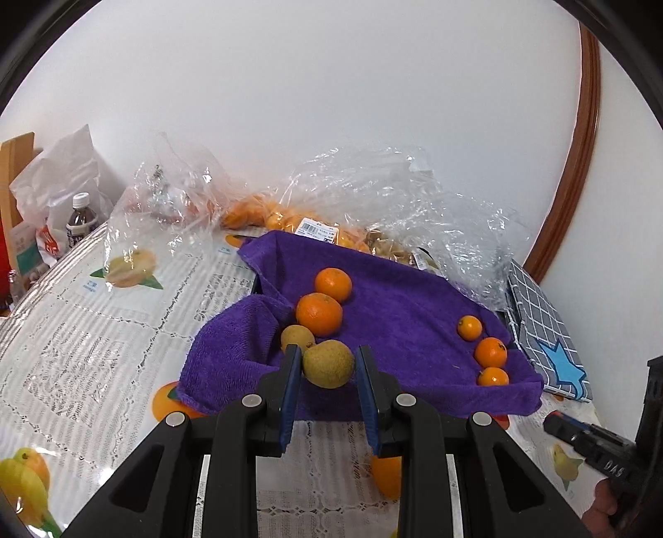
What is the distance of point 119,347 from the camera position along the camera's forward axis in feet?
0.46

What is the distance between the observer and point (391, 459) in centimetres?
12.3

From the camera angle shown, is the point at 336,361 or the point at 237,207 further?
the point at 237,207

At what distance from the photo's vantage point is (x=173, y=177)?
0.26 metres

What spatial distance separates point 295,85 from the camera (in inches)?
13.27

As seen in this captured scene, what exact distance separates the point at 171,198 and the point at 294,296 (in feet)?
0.64

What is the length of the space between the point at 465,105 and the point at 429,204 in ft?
0.85

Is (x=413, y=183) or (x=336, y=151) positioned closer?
(x=336, y=151)

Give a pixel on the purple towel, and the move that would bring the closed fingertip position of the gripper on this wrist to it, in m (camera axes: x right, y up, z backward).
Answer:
(398,315), offset (0.086, 0.001, -0.168)

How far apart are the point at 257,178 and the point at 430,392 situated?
0.43 meters

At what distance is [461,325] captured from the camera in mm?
294

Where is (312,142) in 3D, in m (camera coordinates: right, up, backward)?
(-0.026, 0.257, -0.401)

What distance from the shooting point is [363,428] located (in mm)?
164

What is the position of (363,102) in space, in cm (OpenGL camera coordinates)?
(6.4, 33.0, -36.5)

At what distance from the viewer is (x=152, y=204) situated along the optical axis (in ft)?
0.76

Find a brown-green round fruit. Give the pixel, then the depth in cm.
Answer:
(327, 363), 11.1 cm

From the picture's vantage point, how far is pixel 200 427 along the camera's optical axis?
6.7 cm

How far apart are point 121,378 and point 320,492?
14.9cm

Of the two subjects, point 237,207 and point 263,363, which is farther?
point 237,207
